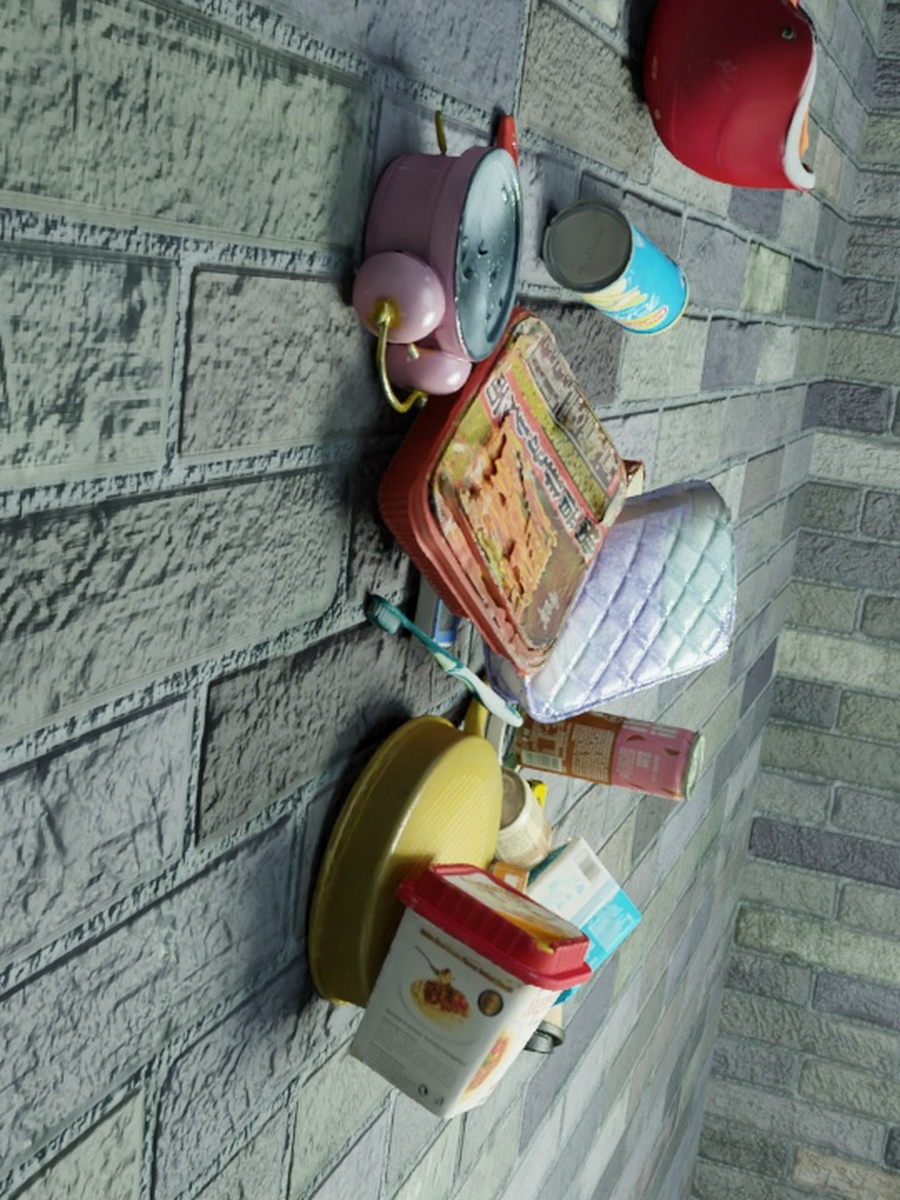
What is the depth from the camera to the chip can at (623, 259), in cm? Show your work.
Edge pixels: (549, 221), (683, 311)
Real span parallel to the image plane ≈ 12.8 cm
Apparent span = √((683 - 549)² + (311 - 221)²) = 161 px
Focal length ≈ 1530 px
Depth = focal length × real span / apparent span = 1530 × 12.8 / 161 = 121.6 cm
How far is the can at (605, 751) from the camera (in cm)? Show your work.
Edge pixels: (514, 732), (699, 770)
Real span parallel to the image plane ≈ 15.2 cm
Apparent span = √((699 - 514)² + (770 - 732)²) = 189 px
Depth = focal length × real span / apparent span = 1530 × 15.2 / 189 = 123.0 cm
